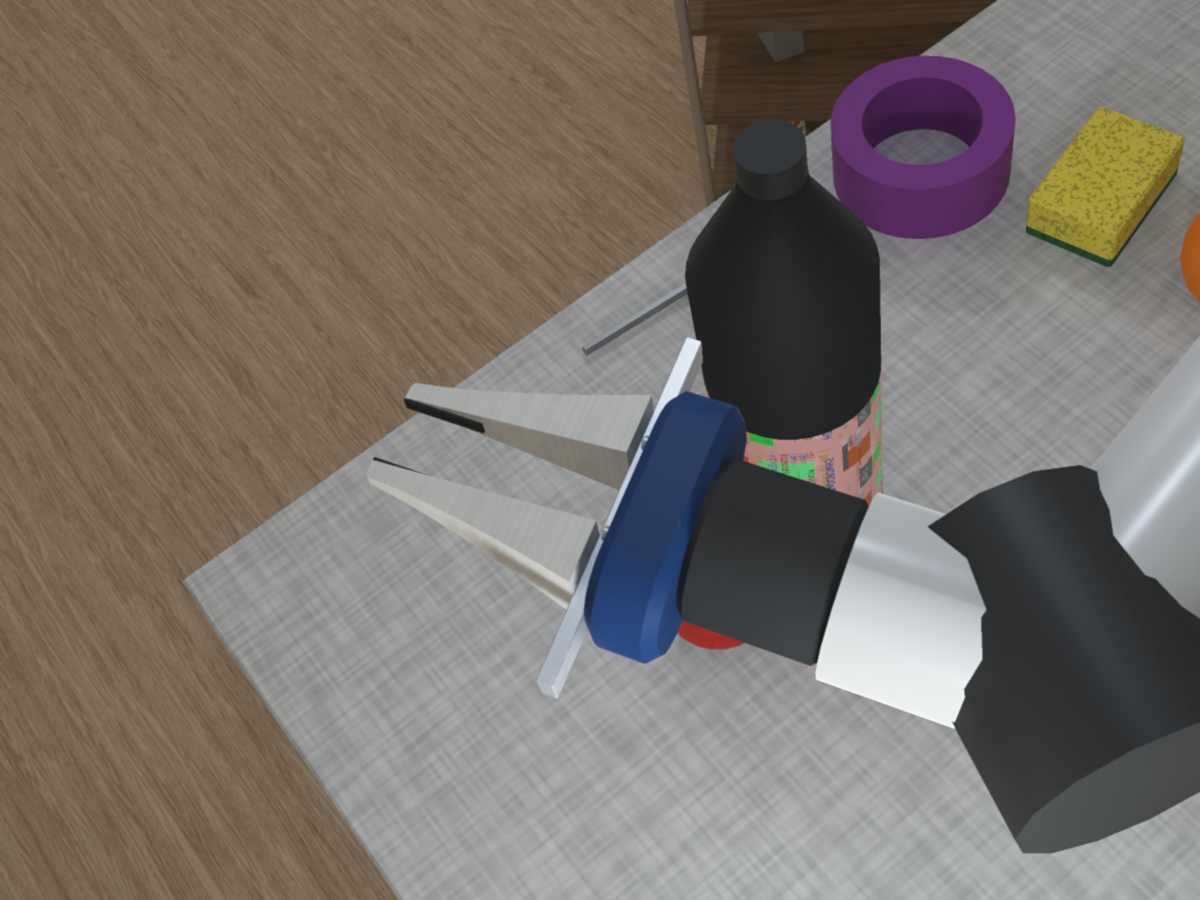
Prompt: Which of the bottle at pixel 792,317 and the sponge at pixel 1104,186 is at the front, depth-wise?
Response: Pretty sure it's the bottle.

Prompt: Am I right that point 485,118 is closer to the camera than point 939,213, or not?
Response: No

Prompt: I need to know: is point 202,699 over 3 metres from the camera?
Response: No

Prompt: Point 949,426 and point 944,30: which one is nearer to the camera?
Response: It's point 949,426.

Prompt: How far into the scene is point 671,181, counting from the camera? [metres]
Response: Depth: 2.24 metres.

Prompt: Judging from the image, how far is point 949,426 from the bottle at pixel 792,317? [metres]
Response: Around 0.27 metres.

